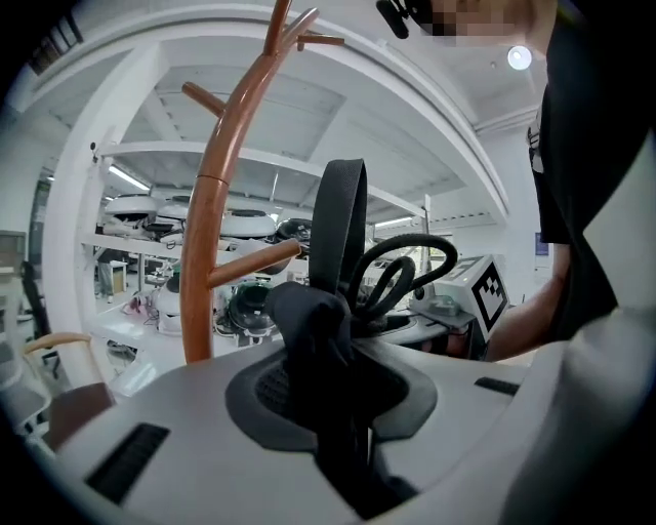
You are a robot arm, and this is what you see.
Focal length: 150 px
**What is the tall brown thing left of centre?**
A wooden coat rack

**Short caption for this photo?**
Robot wrist view of a workshop

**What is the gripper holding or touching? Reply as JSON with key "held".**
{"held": "black strap or cable-like item"}

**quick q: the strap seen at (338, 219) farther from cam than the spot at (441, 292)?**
No.

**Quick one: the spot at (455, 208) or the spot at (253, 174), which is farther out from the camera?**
The spot at (455, 208).

